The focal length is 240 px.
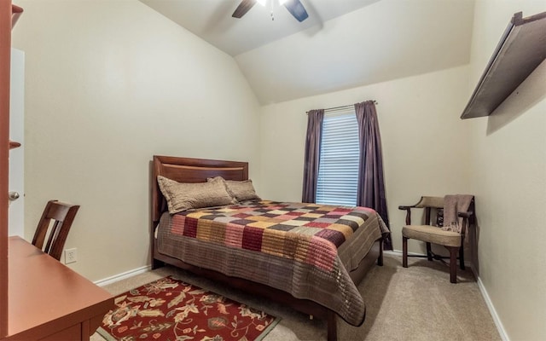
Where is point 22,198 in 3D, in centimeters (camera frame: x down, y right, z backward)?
(22, -196, -186)

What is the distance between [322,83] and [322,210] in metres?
2.18

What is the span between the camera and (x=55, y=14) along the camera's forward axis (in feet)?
6.87

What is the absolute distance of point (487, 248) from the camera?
2.06m

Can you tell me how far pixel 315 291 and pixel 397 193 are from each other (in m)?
2.39

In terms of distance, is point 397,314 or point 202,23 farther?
point 202,23

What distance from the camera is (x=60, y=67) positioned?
2125mm

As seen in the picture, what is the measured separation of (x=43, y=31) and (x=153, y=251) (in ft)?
7.62

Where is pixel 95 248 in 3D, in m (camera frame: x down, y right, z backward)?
(0.76, -1.74, -2.32)

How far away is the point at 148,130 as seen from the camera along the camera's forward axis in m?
2.78

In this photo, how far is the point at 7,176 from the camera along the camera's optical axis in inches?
18.9

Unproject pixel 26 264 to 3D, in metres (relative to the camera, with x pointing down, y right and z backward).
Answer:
(0.40, -1.05, -1.01)

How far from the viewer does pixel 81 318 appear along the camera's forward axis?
2.22ft

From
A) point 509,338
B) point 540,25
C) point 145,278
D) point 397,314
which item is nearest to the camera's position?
point 540,25

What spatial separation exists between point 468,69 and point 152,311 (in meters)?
4.21

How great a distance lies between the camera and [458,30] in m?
2.76

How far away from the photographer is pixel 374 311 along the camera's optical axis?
73.9 inches

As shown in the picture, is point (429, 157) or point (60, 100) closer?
point (60, 100)

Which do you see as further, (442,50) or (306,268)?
(442,50)

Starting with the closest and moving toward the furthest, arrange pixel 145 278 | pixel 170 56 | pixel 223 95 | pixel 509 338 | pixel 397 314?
pixel 509 338, pixel 397 314, pixel 145 278, pixel 170 56, pixel 223 95

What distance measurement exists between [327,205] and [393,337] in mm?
1654

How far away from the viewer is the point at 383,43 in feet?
10.3

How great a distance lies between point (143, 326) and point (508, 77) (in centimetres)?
279
